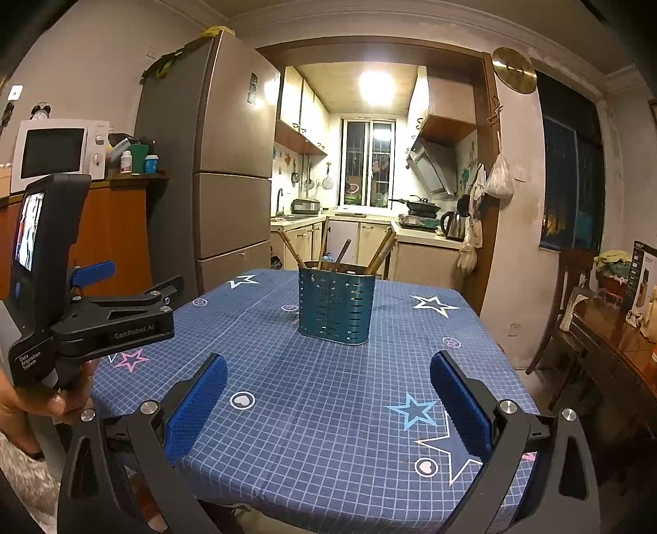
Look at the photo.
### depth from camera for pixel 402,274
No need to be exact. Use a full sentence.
The distance between the lens and pixel 402,274 is 1.7 metres.

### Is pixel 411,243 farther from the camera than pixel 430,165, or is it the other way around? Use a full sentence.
Comparing how far pixel 411,243 and pixel 430,165 are from the camera, the farther is pixel 430,165.

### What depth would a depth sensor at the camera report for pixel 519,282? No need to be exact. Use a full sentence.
From the lens, pixel 519,282 is about 1.3 metres away.

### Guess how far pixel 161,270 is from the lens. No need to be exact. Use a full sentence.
Relative to the camera, pixel 161,270 sits at a depth of 1.0 metres.

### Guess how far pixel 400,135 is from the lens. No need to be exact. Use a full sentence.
Along the camera's viewing axis, pixel 400,135 is 3.1 metres out.

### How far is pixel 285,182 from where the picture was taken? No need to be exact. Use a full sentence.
The z-distance from the camera to pixel 285,182 is 3.0 metres.

